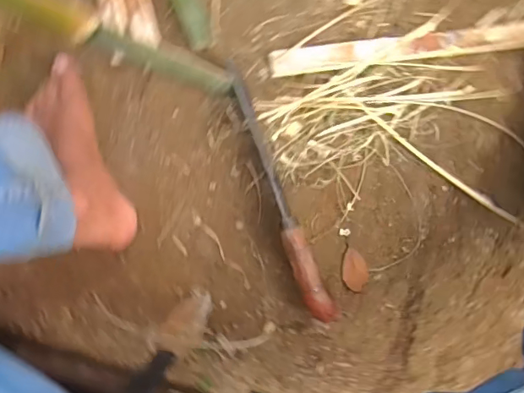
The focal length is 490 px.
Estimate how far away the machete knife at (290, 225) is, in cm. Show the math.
Edges: (229, 69), (330, 322)
Actual size across the view: about 33.8 cm
Size in the image = sqrt((330 - 229)^2 + (322 - 69)^2) = 272 px
Depth = focal length * actual size / size in the image = 490 * 33.8 / 272 = 60.9 cm
